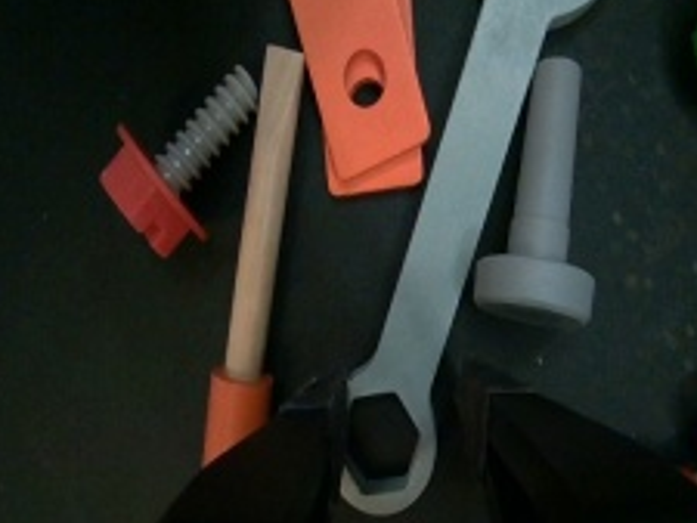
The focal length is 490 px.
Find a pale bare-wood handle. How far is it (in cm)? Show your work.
Position in the image: (283, 78)
Endpoints: (247, 211), (283, 217)
Apparent size = √((283 − 247)² + (217 − 211)²) = 36 px
Real size ≈ 1.1 cm
Depth = focal length × real size / apparent size = 490 × 1.1 / 36 = 15.0 cm
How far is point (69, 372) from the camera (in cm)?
17.4
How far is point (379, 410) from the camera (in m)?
0.162
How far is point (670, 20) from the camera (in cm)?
14.6
